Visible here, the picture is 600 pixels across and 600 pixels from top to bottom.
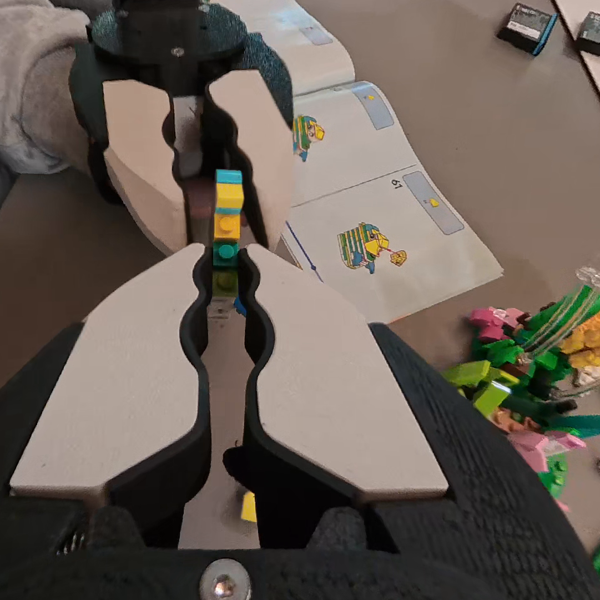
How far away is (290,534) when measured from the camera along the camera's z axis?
0.724ft

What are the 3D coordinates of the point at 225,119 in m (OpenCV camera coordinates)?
(-0.033, -0.076, 0.179)

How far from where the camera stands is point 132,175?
15.1cm

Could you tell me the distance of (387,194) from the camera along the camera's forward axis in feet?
1.074

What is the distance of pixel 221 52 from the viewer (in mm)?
192

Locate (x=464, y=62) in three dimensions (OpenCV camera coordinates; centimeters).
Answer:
(13.9, -21.2, 41.3)

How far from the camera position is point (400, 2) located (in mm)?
437

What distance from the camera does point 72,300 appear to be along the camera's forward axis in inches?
9.52

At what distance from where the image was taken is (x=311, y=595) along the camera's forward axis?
0.052 m

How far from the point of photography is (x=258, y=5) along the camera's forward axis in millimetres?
389

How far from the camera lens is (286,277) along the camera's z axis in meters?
0.110
